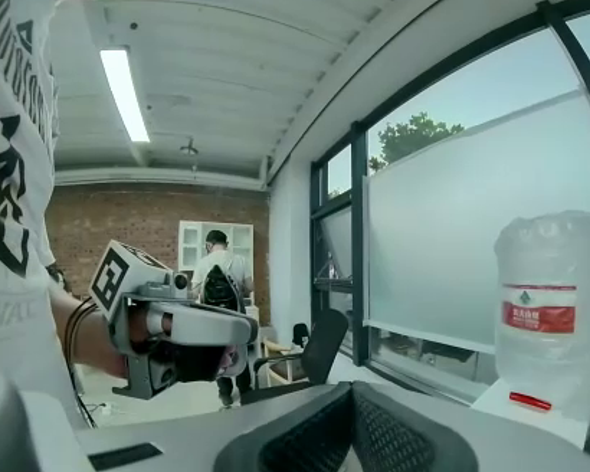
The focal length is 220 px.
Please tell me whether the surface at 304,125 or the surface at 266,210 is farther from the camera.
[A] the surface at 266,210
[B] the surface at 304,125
A
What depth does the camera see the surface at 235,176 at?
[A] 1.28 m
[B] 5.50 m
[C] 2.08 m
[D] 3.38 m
D
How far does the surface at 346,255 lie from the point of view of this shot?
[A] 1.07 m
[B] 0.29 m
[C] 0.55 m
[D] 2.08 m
D
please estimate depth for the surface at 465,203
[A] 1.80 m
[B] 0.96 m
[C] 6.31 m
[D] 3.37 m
B
